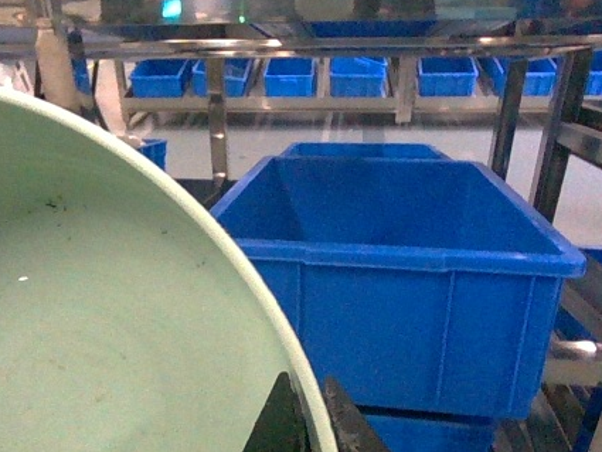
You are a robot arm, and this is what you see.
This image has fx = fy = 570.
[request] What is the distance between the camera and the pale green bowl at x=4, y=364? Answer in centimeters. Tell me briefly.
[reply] The pale green bowl at x=4, y=364 lies at roughly 11.3 centimeters from the camera.
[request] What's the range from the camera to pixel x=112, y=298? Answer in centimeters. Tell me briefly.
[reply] From the viewpoint of this photo, pixel x=112, y=298 is 10.8 centimeters away.
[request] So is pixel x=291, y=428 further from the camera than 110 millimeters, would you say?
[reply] no
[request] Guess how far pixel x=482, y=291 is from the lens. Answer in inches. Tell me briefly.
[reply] Pixel x=482, y=291 appears at a camera distance of 20.1 inches.
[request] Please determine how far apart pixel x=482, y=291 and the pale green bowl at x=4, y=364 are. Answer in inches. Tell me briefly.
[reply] From pixel x=482, y=291 to the pale green bowl at x=4, y=364 it is 17.9 inches.
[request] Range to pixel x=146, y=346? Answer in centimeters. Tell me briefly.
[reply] The depth of pixel x=146, y=346 is 10.7 centimeters.
